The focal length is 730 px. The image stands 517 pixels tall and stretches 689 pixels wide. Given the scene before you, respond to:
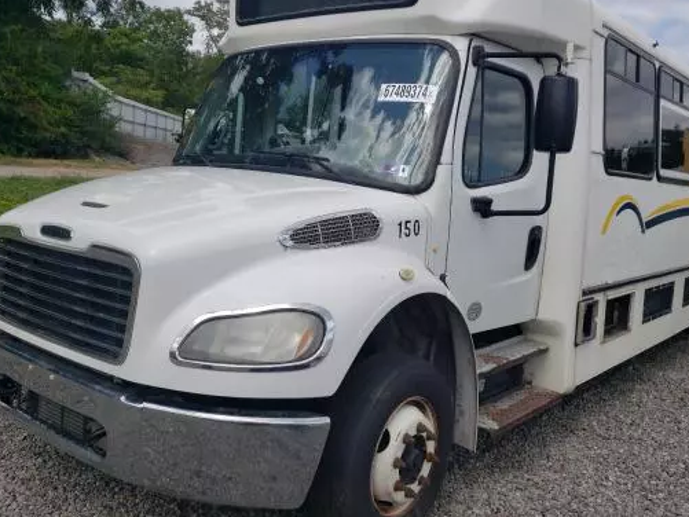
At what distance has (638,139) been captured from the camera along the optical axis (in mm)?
5613

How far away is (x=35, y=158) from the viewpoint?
26202mm

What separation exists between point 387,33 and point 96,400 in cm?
243

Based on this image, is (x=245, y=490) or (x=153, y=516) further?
(x=153, y=516)

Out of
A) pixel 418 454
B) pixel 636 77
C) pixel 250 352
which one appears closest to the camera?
pixel 250 352

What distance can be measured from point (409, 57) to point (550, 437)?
2.79m

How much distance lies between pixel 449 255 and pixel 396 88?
93 centimetres

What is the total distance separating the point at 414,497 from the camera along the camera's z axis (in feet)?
11.4

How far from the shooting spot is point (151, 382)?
2.89m

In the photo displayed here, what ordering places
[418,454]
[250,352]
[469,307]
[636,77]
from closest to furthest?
[250,352] → [418,454] → [469,307] → [636,77]

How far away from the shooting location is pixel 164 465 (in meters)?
2.94

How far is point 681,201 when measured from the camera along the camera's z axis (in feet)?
21.7

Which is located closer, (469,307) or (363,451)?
(363,451)

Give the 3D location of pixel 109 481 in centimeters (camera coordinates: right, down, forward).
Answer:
(-123, 117, 392)

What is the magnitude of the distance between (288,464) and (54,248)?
1403 millimetres

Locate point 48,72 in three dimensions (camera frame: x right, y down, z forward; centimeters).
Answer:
(-1086, -687, 2708)

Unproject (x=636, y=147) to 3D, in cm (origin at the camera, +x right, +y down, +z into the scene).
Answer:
(228, -87, 556)

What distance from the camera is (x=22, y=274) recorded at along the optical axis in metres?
3.48

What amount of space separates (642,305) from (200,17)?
52874 millimetres

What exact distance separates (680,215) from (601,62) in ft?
7.72

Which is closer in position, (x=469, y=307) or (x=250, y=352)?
(x=250, y=352)

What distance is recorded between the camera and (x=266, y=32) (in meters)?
4.54

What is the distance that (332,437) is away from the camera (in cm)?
313
